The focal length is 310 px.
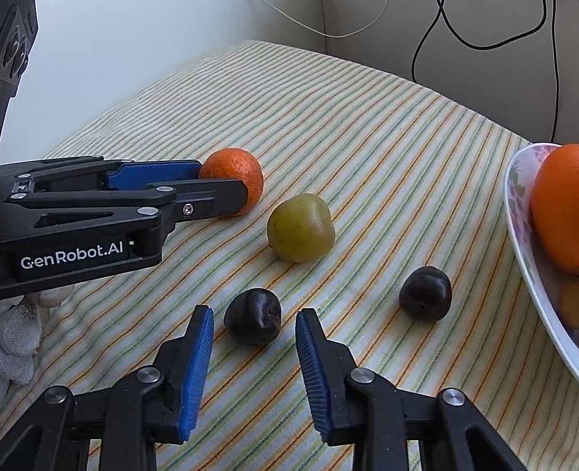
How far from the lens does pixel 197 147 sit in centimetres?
22.6

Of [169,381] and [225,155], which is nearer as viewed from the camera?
[169,381]

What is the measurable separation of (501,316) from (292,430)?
116 millimetres

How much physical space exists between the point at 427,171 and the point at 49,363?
10.22 inches

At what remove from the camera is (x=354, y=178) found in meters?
0.192

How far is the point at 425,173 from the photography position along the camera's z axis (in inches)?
7.53

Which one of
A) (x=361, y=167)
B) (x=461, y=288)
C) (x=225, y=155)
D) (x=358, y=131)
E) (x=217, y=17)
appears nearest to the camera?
(x=461, y=288)

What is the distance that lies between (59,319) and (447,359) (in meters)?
0.206

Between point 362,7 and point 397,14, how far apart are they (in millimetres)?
66

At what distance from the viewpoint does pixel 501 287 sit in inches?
5.47

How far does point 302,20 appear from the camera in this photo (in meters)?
0.441

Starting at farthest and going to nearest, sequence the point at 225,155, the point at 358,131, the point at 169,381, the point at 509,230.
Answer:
the point at 358,131
the point at 225,155
the point at 509,230
the point at 169,381

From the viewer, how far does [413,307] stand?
0.426 feet

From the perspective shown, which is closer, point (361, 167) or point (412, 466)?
point (412, 466)

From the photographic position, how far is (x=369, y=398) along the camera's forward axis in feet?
0.231

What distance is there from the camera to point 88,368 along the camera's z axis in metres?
0.123

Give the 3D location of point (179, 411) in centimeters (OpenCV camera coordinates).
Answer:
(-2.6, 4.4, 6.5)

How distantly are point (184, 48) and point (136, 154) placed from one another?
20.0 cm

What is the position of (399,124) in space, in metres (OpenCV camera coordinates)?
(0.088, -0.085, 0.223)

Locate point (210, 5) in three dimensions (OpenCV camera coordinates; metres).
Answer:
(-0.093, -0.304, 0.319)

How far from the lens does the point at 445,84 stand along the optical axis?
0.404 meters

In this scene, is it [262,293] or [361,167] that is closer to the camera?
[262,293]

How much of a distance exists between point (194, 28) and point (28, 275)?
0.382 m
